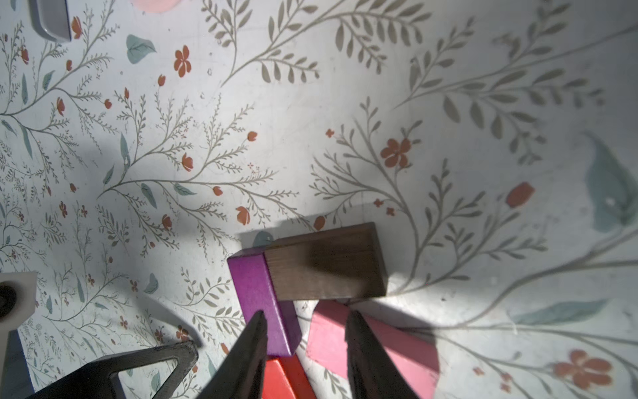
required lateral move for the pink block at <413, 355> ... right
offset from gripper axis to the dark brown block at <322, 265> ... right by 0.6 cm / up by 1.0 cm
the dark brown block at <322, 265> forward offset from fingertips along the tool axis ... 2.1 cm
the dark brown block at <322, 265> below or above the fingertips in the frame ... above
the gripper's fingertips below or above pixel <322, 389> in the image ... above
